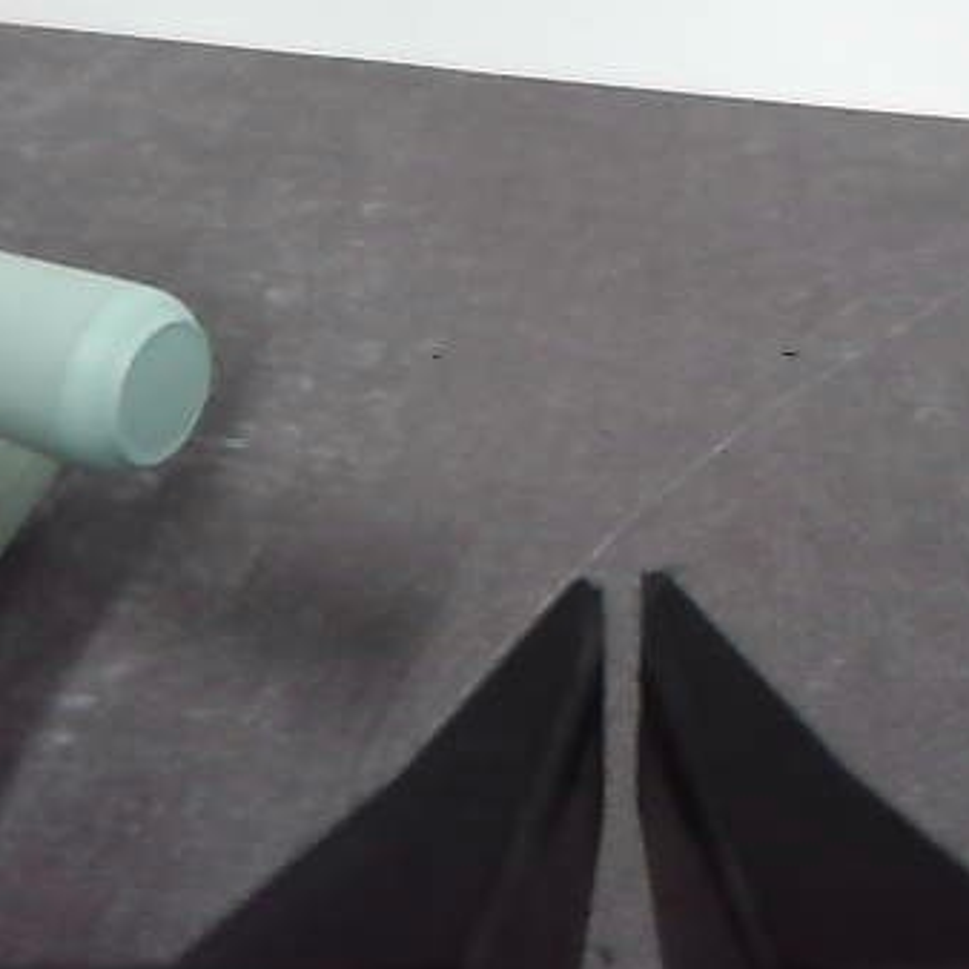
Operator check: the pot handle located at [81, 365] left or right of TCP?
left
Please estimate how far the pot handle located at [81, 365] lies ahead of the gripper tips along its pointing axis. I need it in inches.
3.2
